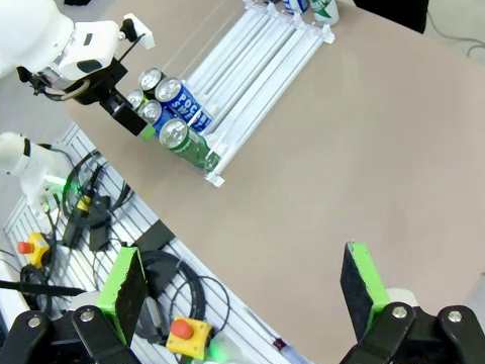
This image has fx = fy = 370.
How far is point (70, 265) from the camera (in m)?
0.916
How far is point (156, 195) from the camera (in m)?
0.728
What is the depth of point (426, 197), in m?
0.544
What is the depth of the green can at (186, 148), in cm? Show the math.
Actual span ~ 4.7 cm
Endpoints: (180, 156), (199, 135)
Apparent span = sqrt((199 - 180)**2 + (156 - 135)**2) = 28 px
Depth = focal length * actual span / apparent span = 370 * 4.7 / 28 = 62.1 cm
